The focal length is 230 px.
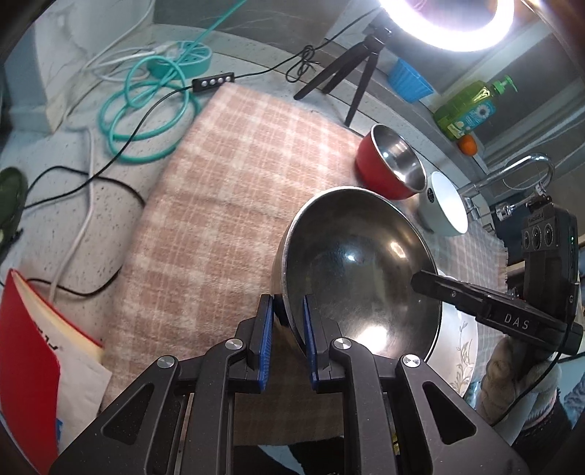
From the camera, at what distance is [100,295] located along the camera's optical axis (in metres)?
0.151

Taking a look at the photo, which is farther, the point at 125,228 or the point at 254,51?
the point at 254,51

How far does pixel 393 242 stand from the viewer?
18.5cm

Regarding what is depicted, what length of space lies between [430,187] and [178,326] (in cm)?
35.4

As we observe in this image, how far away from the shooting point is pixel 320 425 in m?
0.171

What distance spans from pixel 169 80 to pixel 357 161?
0.311 metres

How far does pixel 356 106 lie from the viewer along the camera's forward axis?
1.095 feet

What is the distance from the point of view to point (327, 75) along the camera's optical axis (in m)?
0.294

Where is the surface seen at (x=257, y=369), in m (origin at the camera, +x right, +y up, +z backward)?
(-0.011, -0.045, -0.070)

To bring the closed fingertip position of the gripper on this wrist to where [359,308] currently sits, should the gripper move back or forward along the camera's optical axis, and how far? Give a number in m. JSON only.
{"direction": "forward", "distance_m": 0.038}

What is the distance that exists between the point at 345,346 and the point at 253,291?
124 millimetres

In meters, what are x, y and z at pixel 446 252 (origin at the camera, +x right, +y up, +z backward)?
(0.293, -0.018, -0.341)

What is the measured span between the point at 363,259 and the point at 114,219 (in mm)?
241

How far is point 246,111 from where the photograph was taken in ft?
0.805

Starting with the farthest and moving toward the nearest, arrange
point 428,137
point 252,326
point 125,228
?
1. point 428,137
2. point 125,228
3. point 252,326

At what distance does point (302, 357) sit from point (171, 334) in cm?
11.0

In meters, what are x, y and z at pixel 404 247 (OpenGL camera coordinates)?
(0.104, -0.004, -0.183)

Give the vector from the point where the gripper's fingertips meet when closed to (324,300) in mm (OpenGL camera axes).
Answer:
(26, -7, -27)

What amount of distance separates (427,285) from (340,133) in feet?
0.845

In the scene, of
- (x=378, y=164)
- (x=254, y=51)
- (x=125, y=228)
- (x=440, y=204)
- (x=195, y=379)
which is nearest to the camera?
(x=195, y=379)

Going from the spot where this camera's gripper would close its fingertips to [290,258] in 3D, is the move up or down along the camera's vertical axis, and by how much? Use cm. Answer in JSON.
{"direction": "up", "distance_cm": 2.4}

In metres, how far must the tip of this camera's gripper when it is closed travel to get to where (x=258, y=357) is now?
0.059

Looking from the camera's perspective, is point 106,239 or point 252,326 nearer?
point 252,326

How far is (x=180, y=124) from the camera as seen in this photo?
237mm

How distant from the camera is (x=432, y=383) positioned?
2.04 inches

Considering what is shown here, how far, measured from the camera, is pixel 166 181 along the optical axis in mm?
178
